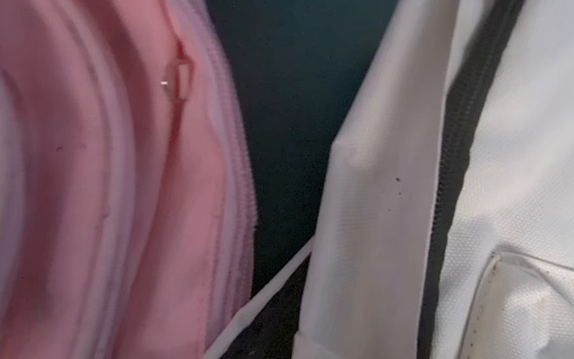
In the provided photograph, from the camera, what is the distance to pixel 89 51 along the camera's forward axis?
12.7cm

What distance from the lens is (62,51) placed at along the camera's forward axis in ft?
0.419

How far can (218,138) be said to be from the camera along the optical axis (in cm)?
13.9

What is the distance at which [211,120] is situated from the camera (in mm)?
138

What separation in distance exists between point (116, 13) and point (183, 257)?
0.070 meters

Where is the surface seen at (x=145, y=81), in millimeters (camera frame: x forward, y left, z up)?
(140, 40, 28)

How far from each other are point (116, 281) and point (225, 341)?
0.035 metres

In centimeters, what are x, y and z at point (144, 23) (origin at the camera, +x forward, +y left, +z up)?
(13.5, 3.9, 4.3)

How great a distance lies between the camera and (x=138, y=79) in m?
0.140

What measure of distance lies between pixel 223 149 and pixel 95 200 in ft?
0.117

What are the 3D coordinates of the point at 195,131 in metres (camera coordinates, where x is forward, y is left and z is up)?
(0.143, 0.026, 0.014)

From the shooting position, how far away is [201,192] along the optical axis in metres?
0.144

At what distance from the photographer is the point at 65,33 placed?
0.127 meters

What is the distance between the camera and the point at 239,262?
144mm

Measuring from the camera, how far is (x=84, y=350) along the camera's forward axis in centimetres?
13.1
